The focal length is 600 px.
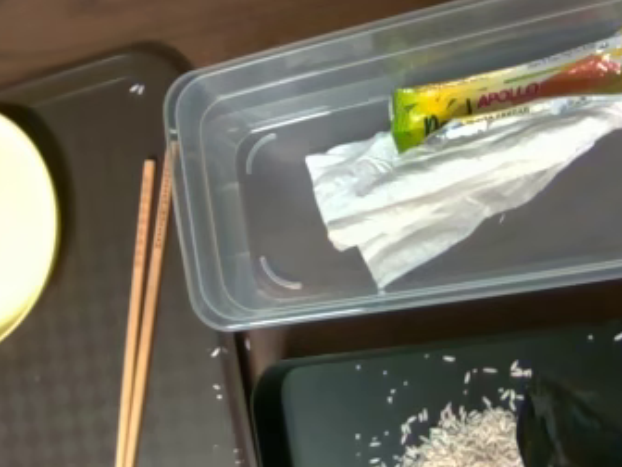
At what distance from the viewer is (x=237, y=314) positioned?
29.7 centimetres

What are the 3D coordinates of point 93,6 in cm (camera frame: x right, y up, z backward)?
(-16.1, 16.9, -42.0)

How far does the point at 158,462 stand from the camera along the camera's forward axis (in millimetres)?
384

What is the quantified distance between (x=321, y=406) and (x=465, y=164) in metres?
0.17

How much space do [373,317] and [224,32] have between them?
21.4 centimetres

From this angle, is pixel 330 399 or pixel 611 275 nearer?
pixel 611 275

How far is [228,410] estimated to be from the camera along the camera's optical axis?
381 mm

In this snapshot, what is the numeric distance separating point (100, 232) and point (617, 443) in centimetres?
37.0

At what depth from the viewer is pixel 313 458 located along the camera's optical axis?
0.37 metres

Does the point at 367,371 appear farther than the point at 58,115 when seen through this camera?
No

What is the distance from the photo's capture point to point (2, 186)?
1.355 ft

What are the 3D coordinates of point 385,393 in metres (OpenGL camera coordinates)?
(0.042, -0.094, -0.372)

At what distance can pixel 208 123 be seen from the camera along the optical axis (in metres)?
0.33

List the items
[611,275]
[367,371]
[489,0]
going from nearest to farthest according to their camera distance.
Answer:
[489,0] → [611,275] → [367,371]

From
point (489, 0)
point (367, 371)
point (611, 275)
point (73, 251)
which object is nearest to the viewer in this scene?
point (489, 0)

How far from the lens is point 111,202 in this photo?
403 mm

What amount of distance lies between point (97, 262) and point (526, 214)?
27.3 centimetres

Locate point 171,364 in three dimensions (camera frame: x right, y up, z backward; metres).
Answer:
(-0.092, -0.085, -0.388)

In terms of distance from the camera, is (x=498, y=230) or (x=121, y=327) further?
(x=121, y=327)

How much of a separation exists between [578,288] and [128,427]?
0.29 meters

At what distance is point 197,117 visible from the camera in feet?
1.02

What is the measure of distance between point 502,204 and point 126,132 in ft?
0.81

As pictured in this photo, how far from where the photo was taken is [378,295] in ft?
1.22
